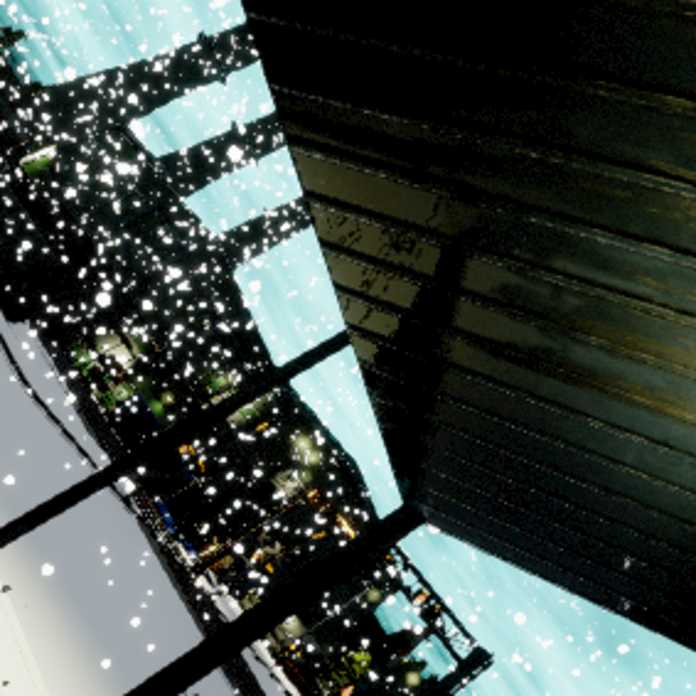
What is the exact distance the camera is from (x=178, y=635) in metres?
29.5

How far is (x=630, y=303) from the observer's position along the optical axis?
195 inches

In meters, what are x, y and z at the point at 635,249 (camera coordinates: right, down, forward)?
(1.76, -0.60, 4.62)

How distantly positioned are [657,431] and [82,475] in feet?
102

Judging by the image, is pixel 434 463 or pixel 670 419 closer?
pixel 670 419

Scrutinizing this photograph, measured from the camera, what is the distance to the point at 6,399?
28.6 metres

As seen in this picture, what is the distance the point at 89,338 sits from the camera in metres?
67.0

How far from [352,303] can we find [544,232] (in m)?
2.40

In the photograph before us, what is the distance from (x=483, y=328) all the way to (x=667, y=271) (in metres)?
1.81

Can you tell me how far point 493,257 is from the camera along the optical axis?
216 inches

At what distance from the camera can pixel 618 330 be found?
5182 millimetres

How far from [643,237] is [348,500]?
7100 centimetres

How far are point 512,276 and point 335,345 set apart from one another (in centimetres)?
674

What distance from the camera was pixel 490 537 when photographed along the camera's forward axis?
878 centimetres

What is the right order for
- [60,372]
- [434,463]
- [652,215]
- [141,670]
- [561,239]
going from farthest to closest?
[60,372]
[141,670]
[434,463]
[561,239]
[652,215]

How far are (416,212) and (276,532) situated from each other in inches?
2673

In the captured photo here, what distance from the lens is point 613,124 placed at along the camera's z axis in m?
4.15

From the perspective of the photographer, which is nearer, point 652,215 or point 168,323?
point 652,215

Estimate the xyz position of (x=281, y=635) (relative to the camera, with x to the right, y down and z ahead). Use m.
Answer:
(-5.49, 25.78, 70.59)

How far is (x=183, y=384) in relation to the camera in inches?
2994

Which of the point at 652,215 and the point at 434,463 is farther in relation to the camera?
the point at 434,463

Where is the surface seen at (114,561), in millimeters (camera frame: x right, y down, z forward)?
(-7371, 7126, 27273)

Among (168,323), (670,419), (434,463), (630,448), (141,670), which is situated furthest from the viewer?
(168,323)
